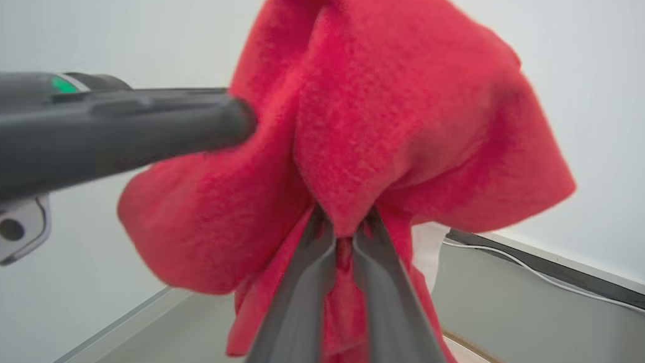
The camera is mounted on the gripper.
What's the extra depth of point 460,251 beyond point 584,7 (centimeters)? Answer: Around 34.5 cm deeper.
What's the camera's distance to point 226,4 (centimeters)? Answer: 57.4 cm from the camera.
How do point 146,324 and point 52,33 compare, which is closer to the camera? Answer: Closer: point 52,33
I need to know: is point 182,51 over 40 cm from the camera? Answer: Yes
